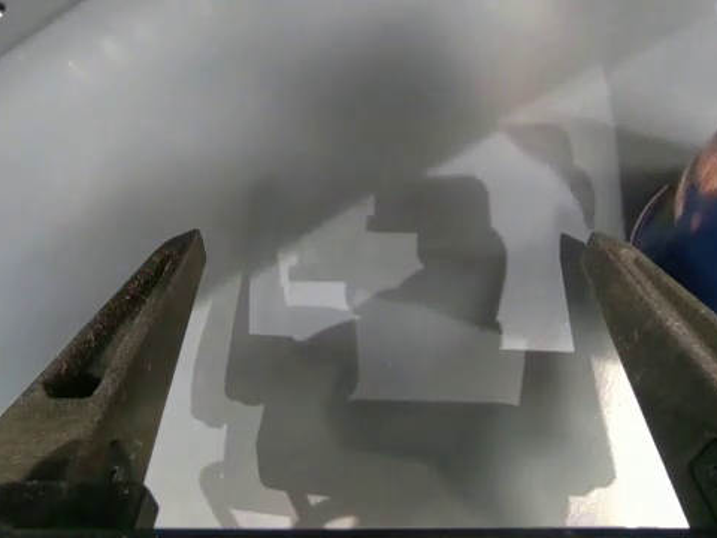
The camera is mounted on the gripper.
[request] Let me know the depth of the spot at [414, 332]. Use cm.
[reply] 14.4 centimetres.
[request] Let me know the depth of the spot at [469, 496]. Use cm.
[reply] 13.1 centimetres.
[request] Let me know the depth of the spot at [54, 405]. Use cm.
[reply] 7.5 centimetres.
[request] Let me know the depth of the spot at [200, 199]. Use cm.
[reply] 17.1 centimetres.
[request] Let me know the depth of the spot at [417, 323]. Use cm.
[reply] 14.5 centimetres.
[request] Let me know the depth of the spot at [100, 413]. Use cm.
[reply] 7.4 centimetres.
